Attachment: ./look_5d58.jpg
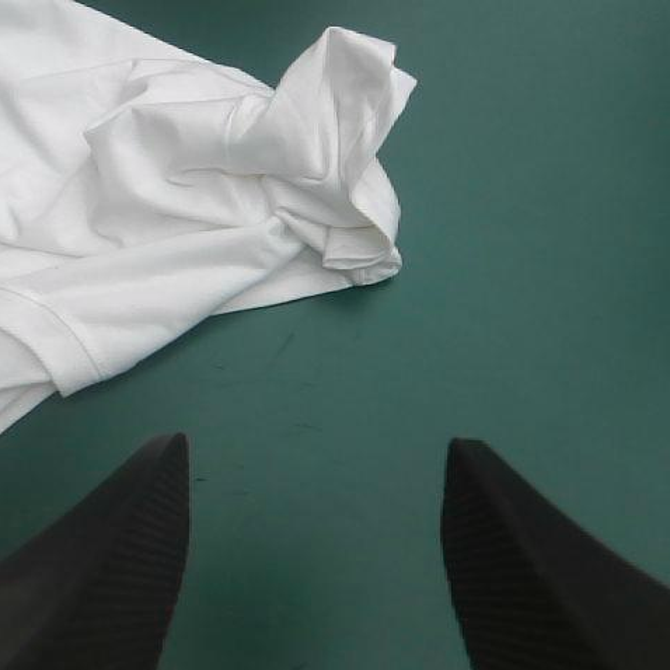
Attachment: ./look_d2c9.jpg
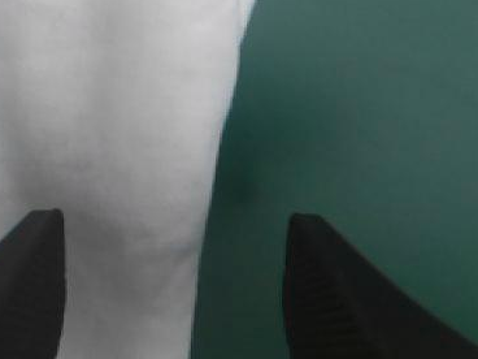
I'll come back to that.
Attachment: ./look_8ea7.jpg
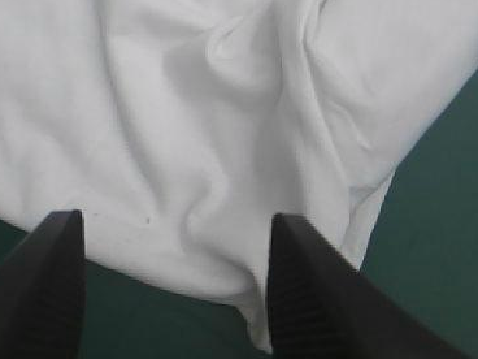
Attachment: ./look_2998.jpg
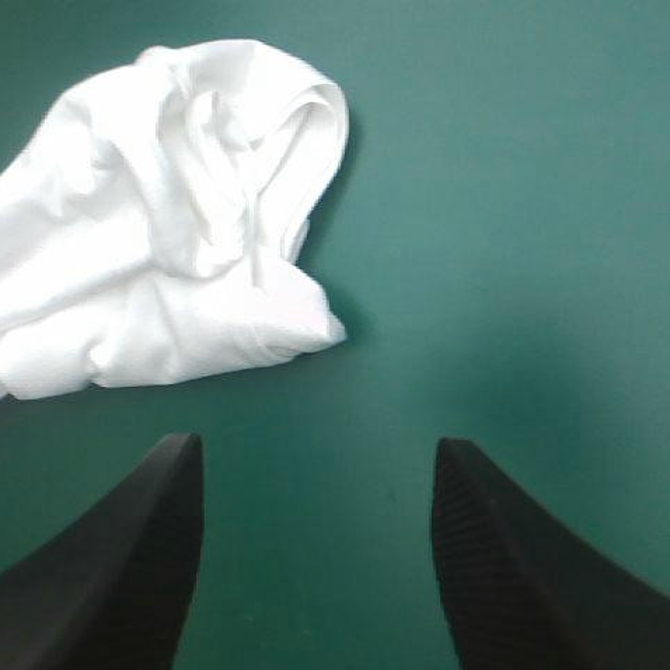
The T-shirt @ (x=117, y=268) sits 21.2 cm from the gripper's fingertips.
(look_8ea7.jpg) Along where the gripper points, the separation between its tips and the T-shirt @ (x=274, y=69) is 17.2 cm.
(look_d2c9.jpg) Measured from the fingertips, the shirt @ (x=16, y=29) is 5.3 cm away.
